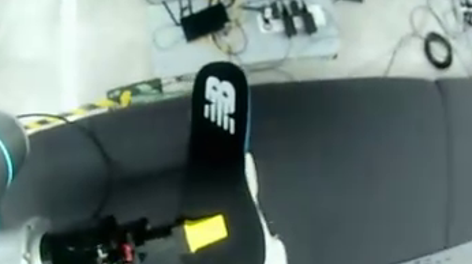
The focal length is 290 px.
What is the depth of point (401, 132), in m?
0.468
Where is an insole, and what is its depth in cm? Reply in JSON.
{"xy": [218, 172], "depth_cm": 27.5}
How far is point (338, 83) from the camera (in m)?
0.470
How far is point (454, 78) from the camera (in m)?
0.447
